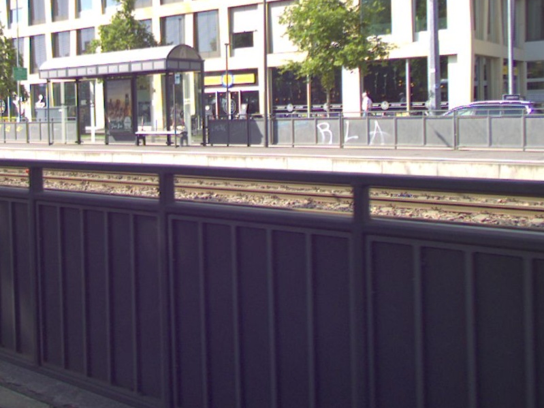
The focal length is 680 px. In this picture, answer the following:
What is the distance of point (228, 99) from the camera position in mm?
41747

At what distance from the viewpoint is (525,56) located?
4342 centimetres

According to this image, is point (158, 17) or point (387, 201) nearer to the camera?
point (387, 201)

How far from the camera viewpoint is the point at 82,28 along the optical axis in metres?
46.7

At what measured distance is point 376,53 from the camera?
2973 cm

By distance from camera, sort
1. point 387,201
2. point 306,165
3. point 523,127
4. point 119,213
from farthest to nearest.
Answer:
point 523,127
point 306,165
point 387,201
point 119,213

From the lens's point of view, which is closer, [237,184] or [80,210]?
[80,210]

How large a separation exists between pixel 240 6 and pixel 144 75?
20036 mm

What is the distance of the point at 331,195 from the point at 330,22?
19.4 m

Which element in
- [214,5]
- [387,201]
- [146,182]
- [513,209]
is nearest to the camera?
[513,209]

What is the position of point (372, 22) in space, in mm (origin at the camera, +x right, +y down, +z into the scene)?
(4284, -7671, 30226)

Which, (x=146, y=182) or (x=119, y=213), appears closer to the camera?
(x=119, y=213)

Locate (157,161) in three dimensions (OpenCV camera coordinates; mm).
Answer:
(-2712, -951, 16021)

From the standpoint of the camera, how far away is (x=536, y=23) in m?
43.1

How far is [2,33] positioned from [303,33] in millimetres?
22524

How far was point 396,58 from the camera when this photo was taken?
117 feet

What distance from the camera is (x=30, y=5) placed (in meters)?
49.8

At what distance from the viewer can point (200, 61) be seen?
2005 centimetres

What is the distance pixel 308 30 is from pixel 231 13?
40.6 feet

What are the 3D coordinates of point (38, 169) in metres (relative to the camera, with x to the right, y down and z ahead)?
(-6.07, -0.81, 17.04)

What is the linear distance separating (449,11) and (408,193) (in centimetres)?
2496

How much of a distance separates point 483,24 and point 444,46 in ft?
10.8

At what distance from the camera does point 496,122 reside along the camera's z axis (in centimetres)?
1650
